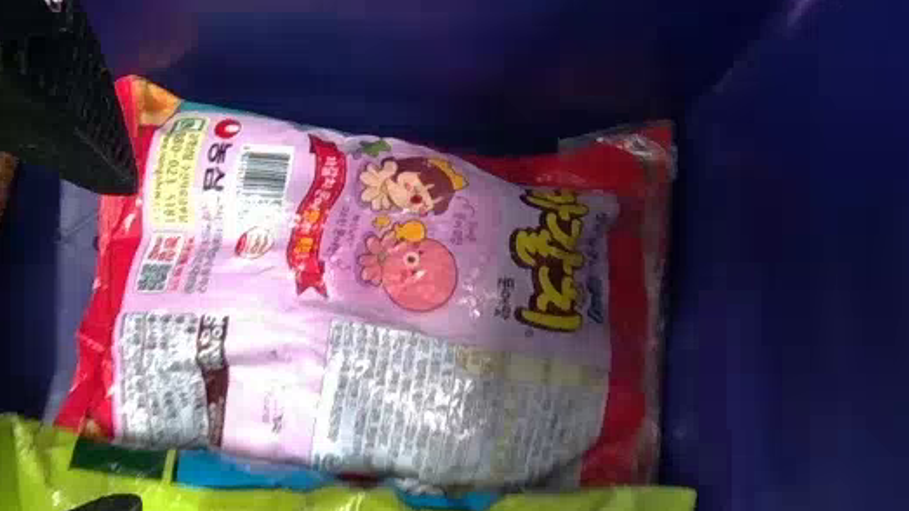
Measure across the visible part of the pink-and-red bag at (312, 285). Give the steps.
True size ≈ 21.9 cm
Edges: (98, 267), (661, 315)
Size in the image = √((661 - 98)² + (315 - 267)²) = 565 px
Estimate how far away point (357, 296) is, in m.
0.238
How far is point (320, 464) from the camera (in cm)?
24.3
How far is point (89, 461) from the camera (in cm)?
22.1
